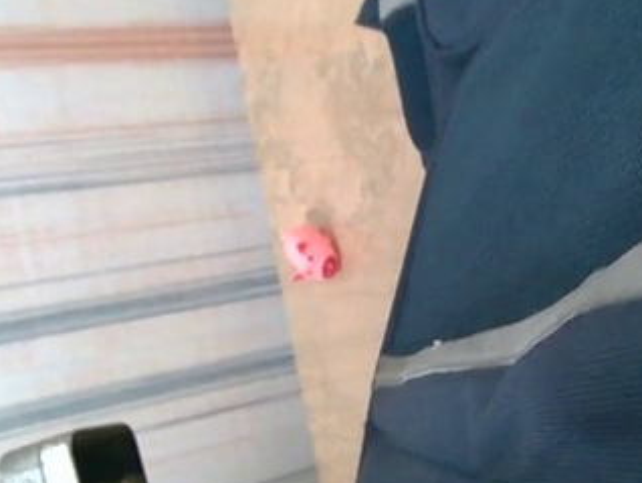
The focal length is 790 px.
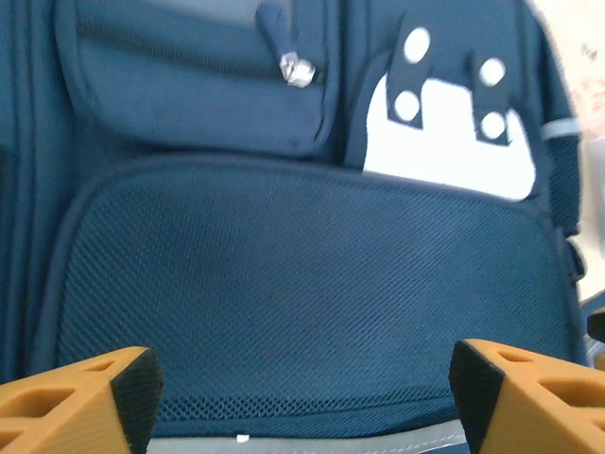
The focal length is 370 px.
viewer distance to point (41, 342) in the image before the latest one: 685 mm
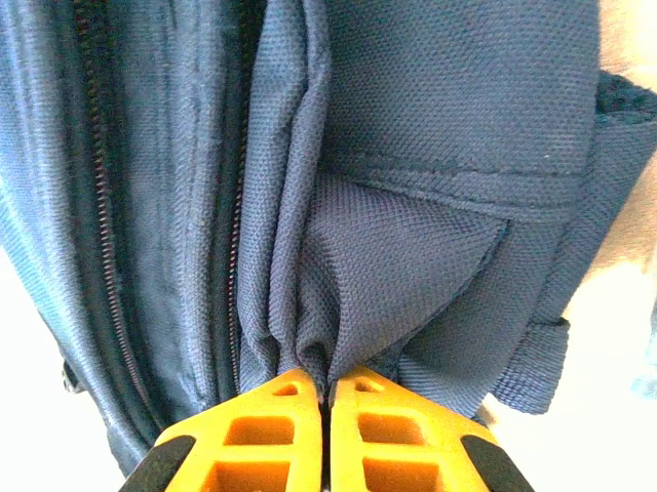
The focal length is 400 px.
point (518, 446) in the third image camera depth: 128 mm
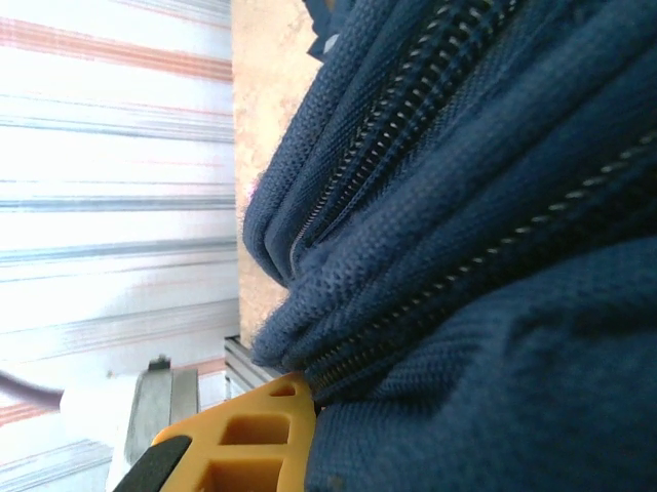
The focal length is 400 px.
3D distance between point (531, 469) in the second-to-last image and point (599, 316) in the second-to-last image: 66 mm
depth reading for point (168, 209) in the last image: 667 mm
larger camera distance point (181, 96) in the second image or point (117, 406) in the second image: point (181, 96) in the second image
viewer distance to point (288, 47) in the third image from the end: 185 mm
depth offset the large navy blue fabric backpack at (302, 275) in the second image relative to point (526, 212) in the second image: -57 mm
